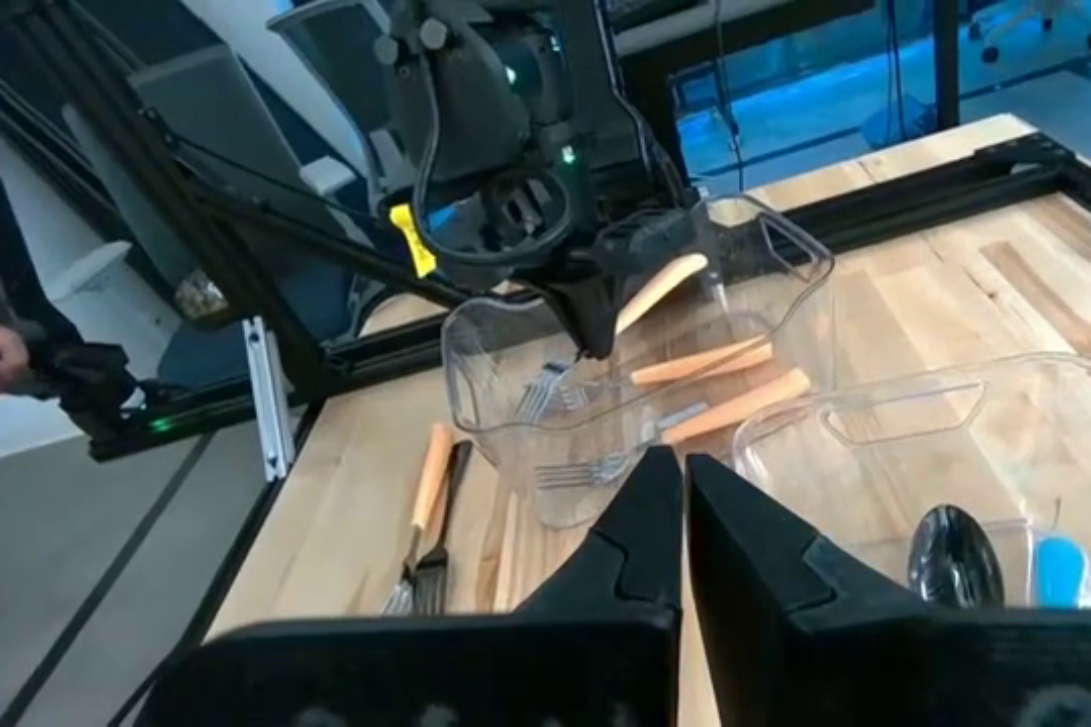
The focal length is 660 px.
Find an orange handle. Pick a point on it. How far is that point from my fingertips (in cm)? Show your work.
Where the fingertips would meet: pixel (696, 473), depth ≈ 10.9 cm
Orange handle: pixel (671, 370), depth ≈ 51.0 cm
Forward = object depth − fingertip depth = 51.0 − 10.9 = 40.1 cm
Right of the fingertips ≈ 1.9 cm
Down from the fingertips ≈ -1.2 cm
Total distance = √(forward² + right² + down²) = √(40.1² + 1.9² + (-1.2)²) = 40.2 cm
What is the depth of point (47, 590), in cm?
194.4
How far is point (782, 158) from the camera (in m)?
2.746
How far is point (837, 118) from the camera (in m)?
2.904
